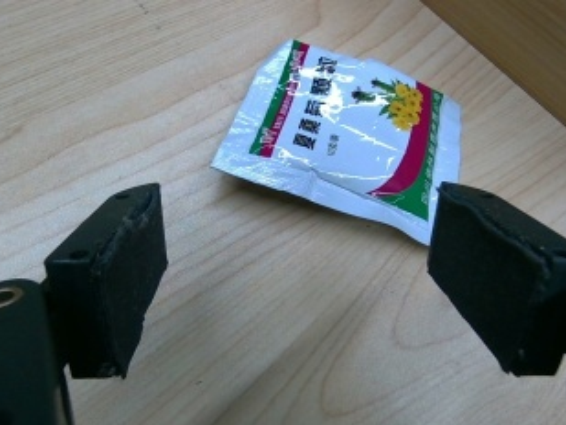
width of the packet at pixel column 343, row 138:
3.2in.
